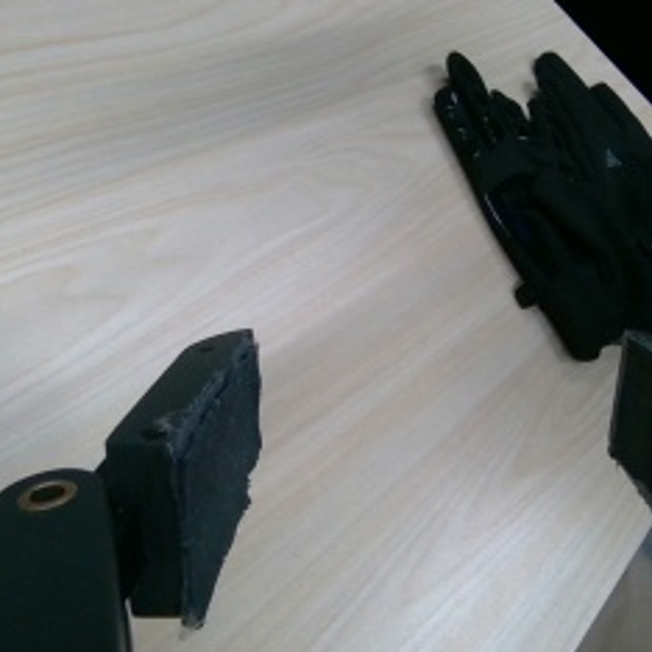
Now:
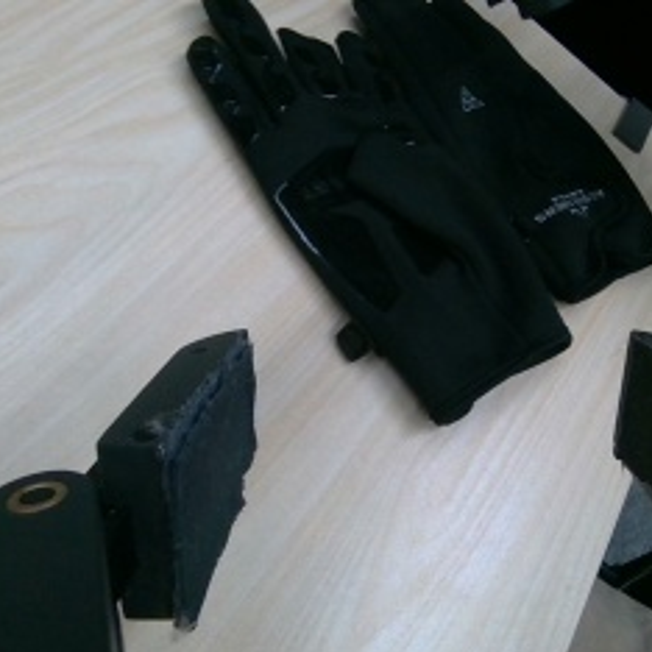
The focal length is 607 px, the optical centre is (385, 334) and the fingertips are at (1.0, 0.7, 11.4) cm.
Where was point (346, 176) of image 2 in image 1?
[530, 191]
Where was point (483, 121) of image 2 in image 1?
[620, 175]
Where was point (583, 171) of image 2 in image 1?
out of view
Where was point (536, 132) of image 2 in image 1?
out of view
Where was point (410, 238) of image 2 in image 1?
[567, 239]
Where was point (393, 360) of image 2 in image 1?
[548, 314]
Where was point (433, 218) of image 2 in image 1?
[584, 229]
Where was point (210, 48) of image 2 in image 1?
[450, 95]
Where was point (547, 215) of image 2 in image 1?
out of view
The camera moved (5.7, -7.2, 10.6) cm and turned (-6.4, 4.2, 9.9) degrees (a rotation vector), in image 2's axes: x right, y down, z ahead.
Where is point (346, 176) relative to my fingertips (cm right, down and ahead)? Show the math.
Match in image 1: (530, 191)
Lens distortion: small
Without the rotation = (530, 191) rotated by (6.4, -4.2, -9.9) degrees = (455, 100)
Parallax in x = 455 − 346 = 109 px
Pixels from centre = 455 − 385 = 70 px
Depth = (focal length × move right − pixels from centre × move ahead) ÷ parallax = (607 × 5.7 − 70 × 10.6) ÷ 109 = (3459.9 − 742) ÷ 109 = 2717.9 ÷ 109 = 24.9 cm
Right of the camera = (x − centre x) × depth ÷ focal length = (346 − 385) × 24.9 ÷ 607 = -1.6 cm
Down from the camera = (y − centre y) × depth ÷ focal length = (176 − 334) × 24.9 ÷ 607 = -6.5 cm
From the fingertips = (right, down, depth) − fingertips = (-1.6, -6.5, 24.9) − (1.0, 0.7, 11.4) = (-2.6, -7.2, 13.5) cm
Between the fingers? no
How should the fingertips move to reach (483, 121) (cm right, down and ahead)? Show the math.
Match in image 1: (620, 175)
Lens distortion: small
Without the rotation = (620, 175) rotated by (6.4, -4.2, -9.9) degrees = (542, 70)
Parallax in x = 542 − 483 = 59 px
Pixels from centre = 542 − 385 = 157 px
Depth = (focal length × move right − pixels from centre × move ahead) ÷ parallax = (607 × 5.7 − 157 × 10.6) ÷ 59 = (3459.9 − 1664.2) ÷ 59 = 1795.7 ÷ 59 = 30.4 cm
Right of the camera = (x − centre x) × depth ÷ focal length = (483 − 385) × 30.4 ÷ 607 = 4.9 cm
Down from the camera = (y − centre y) × depth ÷ focal length = (121 − 334) × 30.4 ÷ 607 = -10.7 cm
From the fingertips = (right, down, depth) − fingertips = (4.9, -10.7, 30.4) − (1.0, 0.7, 11.4) = (3.9, -11.4, 19.0) cm
Between the fingers? no
